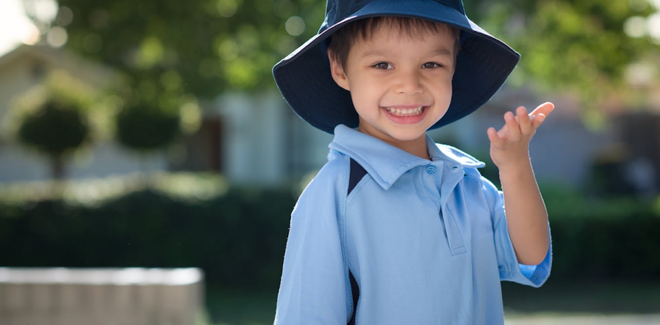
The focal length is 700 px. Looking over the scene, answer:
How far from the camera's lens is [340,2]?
5.61ft

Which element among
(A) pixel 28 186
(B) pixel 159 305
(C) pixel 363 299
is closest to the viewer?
(C) pixel 363 299

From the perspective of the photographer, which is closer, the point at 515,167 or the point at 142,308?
the point at 515,167

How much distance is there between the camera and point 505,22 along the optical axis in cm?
873

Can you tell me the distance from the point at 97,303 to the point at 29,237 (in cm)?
322

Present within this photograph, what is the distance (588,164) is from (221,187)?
1176 cm

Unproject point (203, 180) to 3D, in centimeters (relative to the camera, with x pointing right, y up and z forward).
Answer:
(-197, -28, 1085)

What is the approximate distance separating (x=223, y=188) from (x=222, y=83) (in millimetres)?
1393

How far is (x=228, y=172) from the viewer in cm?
1672

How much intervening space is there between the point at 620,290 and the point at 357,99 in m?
7.76

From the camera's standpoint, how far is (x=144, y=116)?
31.1 ft

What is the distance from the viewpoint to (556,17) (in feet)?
26.0

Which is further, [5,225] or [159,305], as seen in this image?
[5,225]

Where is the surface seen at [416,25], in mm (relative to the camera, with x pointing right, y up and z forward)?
(206, 325, 1650)

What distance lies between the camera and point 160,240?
844 centimetres

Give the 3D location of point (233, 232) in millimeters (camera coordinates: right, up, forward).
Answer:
(-1155, -840, 8375)

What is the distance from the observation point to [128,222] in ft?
27.6

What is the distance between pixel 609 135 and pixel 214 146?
12009mm

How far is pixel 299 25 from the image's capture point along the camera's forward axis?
7.61 meters

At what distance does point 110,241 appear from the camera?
8492 millimetres

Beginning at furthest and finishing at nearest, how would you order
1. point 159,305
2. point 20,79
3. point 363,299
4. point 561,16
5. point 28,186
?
point 20,79, point 28,186, point 561,16, point 159,305, point 363,299

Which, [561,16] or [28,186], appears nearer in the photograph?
[561,16]

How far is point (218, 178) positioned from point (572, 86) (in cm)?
569
